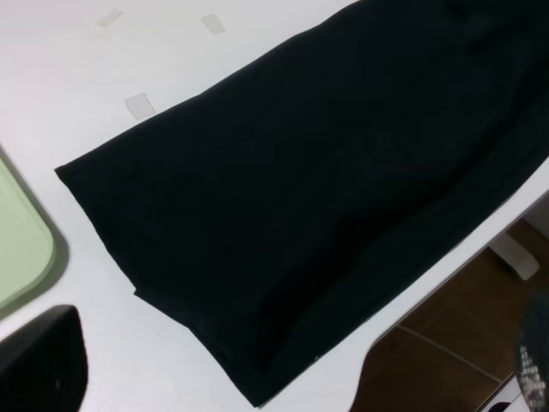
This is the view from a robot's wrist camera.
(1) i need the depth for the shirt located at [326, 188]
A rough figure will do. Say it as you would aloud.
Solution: four hundred nineteen millimetres
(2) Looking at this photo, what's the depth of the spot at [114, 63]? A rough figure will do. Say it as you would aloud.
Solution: five hundred millimetres
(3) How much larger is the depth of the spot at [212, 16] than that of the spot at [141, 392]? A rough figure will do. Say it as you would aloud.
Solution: one hundred ninety-two millimetres
